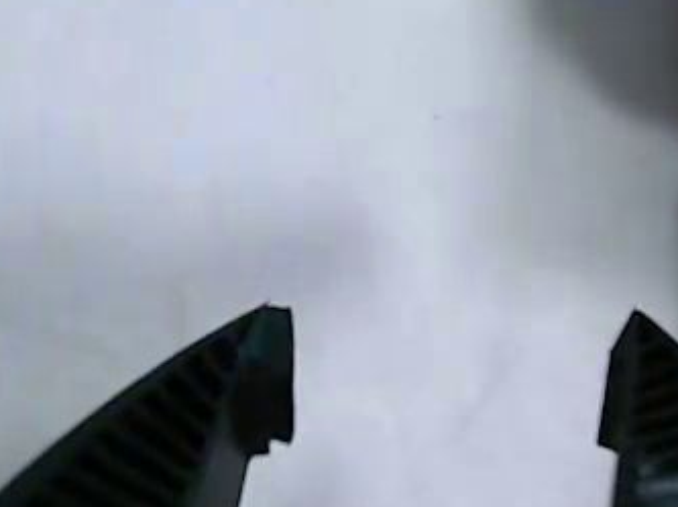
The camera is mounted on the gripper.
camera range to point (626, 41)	178 mm
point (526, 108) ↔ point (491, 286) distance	34 mm
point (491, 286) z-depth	168 mm
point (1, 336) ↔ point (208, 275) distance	36 mm
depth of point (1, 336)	155 mm
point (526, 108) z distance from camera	173 mm
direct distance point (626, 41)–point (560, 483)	83 mm
